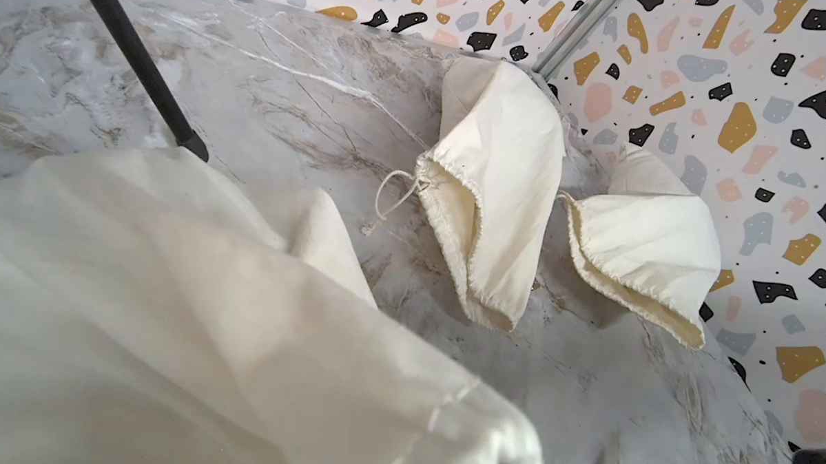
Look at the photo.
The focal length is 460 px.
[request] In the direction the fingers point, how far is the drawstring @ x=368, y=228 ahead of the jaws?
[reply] 0.290 m.
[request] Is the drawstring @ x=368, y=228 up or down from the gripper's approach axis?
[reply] Down.
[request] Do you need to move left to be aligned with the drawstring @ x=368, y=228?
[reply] Yes.
